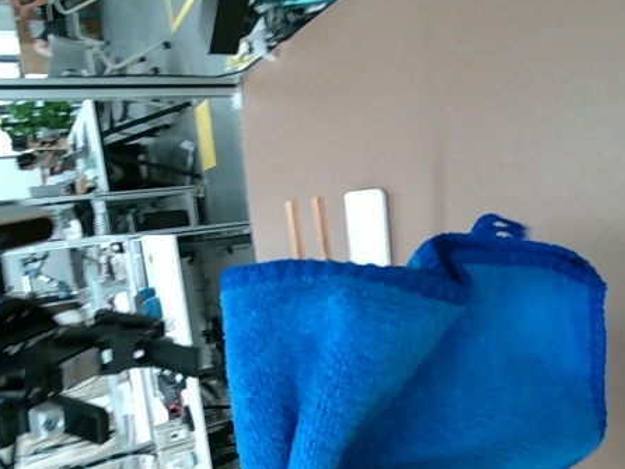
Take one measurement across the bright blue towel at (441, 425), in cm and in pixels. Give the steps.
Physical span ≈ 10.0 cm
Edge pixels: (241, 454), (604, 402)
Apparent span = √((604 - 241)² + (454 - 402)²) = 367 px
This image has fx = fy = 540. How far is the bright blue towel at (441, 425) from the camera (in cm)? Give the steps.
Distance = focal length × physical span / apparent span = 540 × 10.0 / 367 = 14.7 cm
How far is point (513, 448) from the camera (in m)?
0.15
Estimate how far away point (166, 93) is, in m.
1.27
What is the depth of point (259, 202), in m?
1.35
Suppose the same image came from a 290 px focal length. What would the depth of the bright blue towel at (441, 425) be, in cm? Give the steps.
Distance = focal length × physical span / apparent span = 290 × 10.0 / 367 = 7.9 cm
